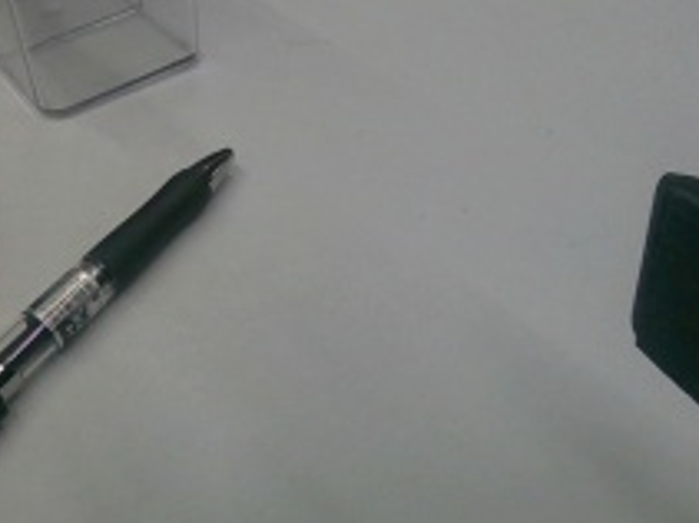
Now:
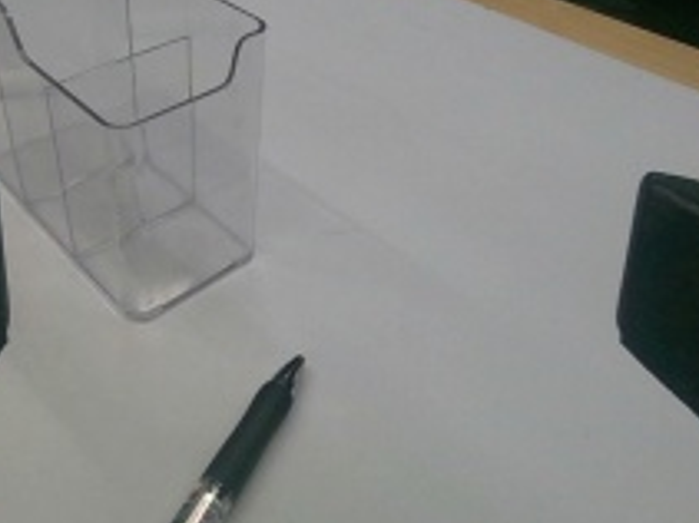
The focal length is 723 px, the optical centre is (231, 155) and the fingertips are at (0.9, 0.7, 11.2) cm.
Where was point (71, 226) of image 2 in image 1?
out of view
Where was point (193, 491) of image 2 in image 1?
[68, 270]
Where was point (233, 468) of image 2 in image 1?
[123, 253]
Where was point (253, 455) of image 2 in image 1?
[153, 243]
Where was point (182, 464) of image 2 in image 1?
[68, 253]
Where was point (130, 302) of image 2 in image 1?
[47, 101]
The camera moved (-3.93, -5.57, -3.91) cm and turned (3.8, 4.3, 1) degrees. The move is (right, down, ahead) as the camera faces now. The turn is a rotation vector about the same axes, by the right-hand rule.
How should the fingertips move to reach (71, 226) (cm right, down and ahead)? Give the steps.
In image 1: out of view, so can't triangulate
Depth ≈ 26.6 cm
Right of the camera = (x - centre x) · depth / focal length = (71 - 231) · 26.6 / 723 = -5.9 cm
Down from the camera = (y - centre y) · depth / focal length = (226 - 155) · 26.6 / 723 = 2.6 cm
Offset = (right, down, depth) - fingertips = (-5.9, 2.6, 26.6) - (0.9, 0.7, 11.2) = (-6.8, 1.9, 15.4) cm
Would the fingertips close on that exact spot? no
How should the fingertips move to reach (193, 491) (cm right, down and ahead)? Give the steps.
In image 1: (68, 270)
Lens distortion: small
Corrected for the turn = (68, 270) rotated by (-3.8, -4.3, -1) degrees = (10, 326)
Shift in x = 10 - 193 = -183 px
Pixels from centre = 10 - 231 = -221 px
Depth = (focal length · move right - pixels from centre · move ahead) / shift = (723 · (-3.93) - (-221) · (-3.91)) / (-183) = (-2841.39 - 864.11) / (-183) = -3705.5 / (-183) = 20.2 cm
Right of the camera = (x - centre x) · depth / focal length = (193 - 231) · 20.2 / 723 = -1.1 cm
Down from the camera = (y - centre y) · depth / focal length = (491 - 155) · 20.2 / 723 = 9.4 cm
Offset = (right, down, depth) - fingertips = (-1.1, 9.4, 20.2) - (0.9, 0.7, 11.2) = (-2.0, 8.7, 9.0) cm
Would the fingertips close on that exact spot? no
